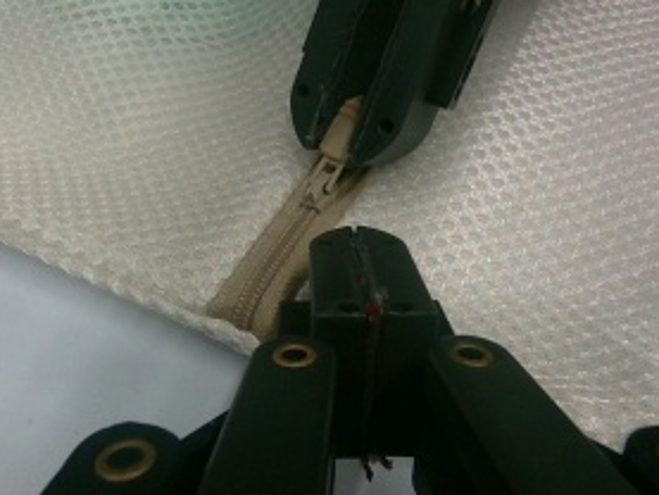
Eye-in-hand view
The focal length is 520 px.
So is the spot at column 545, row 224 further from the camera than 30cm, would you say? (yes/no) no
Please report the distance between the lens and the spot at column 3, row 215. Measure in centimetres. The spot at column 3, row 215 sits about 12.2cm away.
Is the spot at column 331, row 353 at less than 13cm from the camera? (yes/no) yes
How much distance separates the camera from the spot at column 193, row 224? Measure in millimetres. 121mm, roughly.
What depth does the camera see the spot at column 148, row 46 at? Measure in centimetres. 15.0cm, roughly.
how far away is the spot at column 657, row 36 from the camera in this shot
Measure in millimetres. Looks like 149mm.
